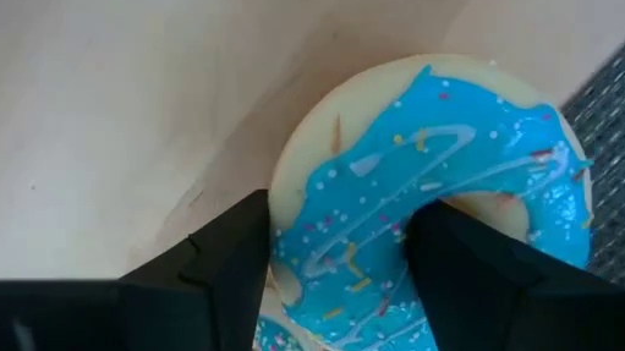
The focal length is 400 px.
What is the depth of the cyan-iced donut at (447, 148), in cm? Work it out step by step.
True span ≈ 7.2 cm
Opposite edges: (269, 204), (591, 204)
Span in the image = 591 - 269 = 322 px
Depth = focal length · true span / span in the image = 400 · 7.2 / 322 = 8.9 cm
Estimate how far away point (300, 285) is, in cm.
9.1
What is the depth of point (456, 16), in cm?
11.0
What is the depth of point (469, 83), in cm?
8.0
